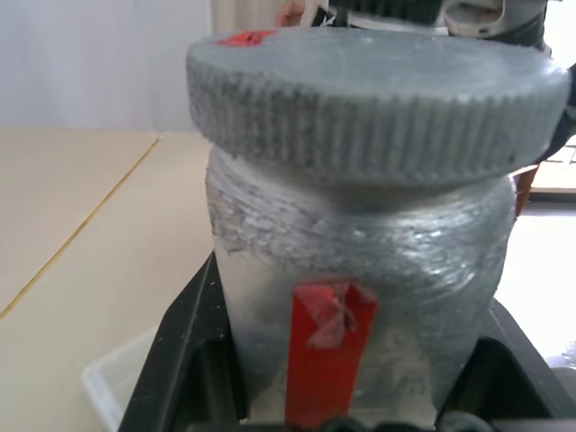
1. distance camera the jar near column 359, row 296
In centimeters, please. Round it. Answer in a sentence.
In camera coordinates, the jar near column 359, row 296 has a depth of 6 cm.
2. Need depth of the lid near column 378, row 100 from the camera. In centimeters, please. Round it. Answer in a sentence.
Looking through the camera, the lid near column 378, row 100 is about 5 cm away.
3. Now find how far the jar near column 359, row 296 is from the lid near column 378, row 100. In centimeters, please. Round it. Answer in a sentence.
Taking depth into account, the lid near column 378, row 100 and the jar near column 359, row 296 are 3 cm apart.
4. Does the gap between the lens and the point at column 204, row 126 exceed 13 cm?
No
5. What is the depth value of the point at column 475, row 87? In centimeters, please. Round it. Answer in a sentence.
The point at column 475, row 87 appears at a camera distance of 5 cm.
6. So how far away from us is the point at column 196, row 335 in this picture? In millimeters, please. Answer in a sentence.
The point at column 196, row 335 is at a depth of 60 mm.
